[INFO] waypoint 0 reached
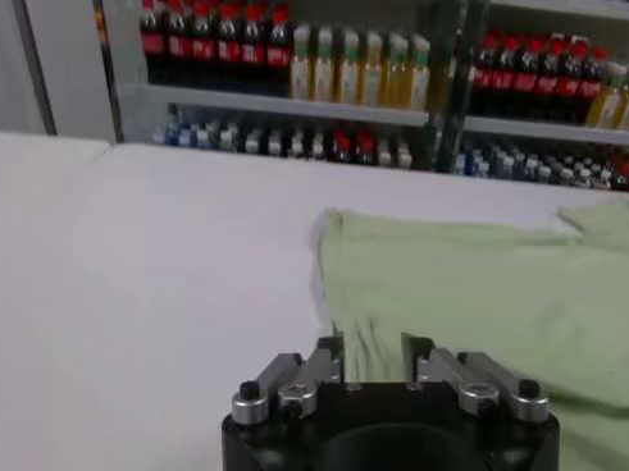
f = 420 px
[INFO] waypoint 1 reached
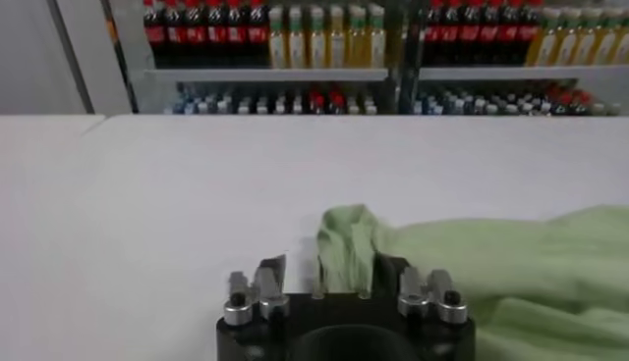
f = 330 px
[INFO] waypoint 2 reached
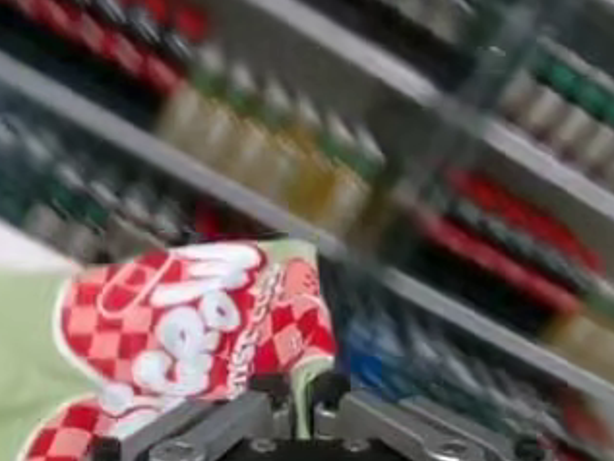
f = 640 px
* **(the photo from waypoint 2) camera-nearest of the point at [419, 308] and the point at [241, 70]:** the point at [241, 70]
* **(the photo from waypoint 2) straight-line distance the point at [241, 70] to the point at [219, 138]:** 0.15 m
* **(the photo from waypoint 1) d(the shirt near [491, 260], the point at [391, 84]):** 1.02 m
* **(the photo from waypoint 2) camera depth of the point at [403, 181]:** 1.22 m
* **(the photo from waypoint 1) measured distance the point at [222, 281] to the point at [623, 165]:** 0.50 m
